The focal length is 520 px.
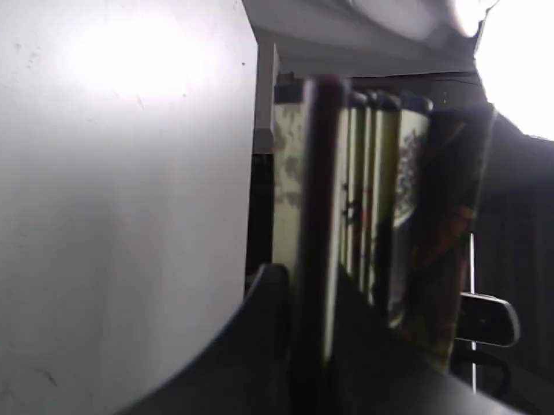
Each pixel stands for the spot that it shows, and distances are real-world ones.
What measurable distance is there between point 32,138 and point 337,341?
5.53 inches

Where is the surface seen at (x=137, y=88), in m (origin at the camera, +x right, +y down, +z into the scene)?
(-0.072, -0.062, 0.270)

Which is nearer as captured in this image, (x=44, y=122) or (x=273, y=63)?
(x=44, y=122)

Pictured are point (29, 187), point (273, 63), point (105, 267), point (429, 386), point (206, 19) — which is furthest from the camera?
point (273, 63)

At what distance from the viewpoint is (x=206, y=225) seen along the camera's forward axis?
439 millimetres

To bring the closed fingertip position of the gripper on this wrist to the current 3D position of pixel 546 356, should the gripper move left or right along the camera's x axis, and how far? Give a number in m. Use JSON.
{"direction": "right", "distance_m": 2.176}

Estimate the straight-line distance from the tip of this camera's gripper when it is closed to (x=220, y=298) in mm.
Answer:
393

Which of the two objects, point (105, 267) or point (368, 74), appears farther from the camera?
point (368, 74)

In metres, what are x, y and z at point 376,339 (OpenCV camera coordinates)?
(0.016, 0.021, 0.084)

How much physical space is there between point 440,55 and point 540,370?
2.791m

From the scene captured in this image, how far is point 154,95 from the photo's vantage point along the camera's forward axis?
0.297 meters

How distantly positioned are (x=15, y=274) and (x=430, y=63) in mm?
3357

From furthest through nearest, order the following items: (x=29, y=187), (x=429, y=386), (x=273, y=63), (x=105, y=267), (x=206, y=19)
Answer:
(x=273, y=63) → (x=206, y=19) → (x=105, y=267) → (x=29, y=187) → (x=429, y=386)

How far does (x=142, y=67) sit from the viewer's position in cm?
27.6

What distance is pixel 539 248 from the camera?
4434 mm

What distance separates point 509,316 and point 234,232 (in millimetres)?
314

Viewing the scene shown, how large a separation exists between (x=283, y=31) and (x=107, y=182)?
2.757 metres

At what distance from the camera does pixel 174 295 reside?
0.356 m

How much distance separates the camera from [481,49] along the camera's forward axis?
9.192 ft

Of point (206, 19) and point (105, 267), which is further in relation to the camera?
point (206, 19)

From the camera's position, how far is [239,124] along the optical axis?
0.567 m

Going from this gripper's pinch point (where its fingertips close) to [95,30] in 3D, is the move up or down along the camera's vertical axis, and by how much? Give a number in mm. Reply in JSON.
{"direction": "up", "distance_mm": 97}

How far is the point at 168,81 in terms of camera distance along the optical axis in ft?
1.047

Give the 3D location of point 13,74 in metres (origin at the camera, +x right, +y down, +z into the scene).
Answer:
(-0.083, -0.042, 0.166)

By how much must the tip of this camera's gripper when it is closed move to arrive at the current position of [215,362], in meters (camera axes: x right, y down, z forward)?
(-0.014, 0.000, -0.047)

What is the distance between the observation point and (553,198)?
4332mm

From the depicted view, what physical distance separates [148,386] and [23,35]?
21.4 cm
